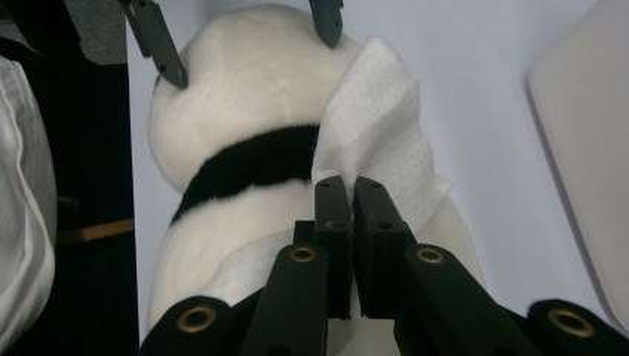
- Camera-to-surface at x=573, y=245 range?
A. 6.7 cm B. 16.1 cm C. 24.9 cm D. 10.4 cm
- C. 24.9 cm
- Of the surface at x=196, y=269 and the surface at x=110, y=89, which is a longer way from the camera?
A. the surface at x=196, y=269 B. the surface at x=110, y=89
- B. the surface at x=110, y=89
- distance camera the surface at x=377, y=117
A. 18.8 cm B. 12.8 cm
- B. 12.8 cm
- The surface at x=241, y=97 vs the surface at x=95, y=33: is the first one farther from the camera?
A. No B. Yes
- A. No
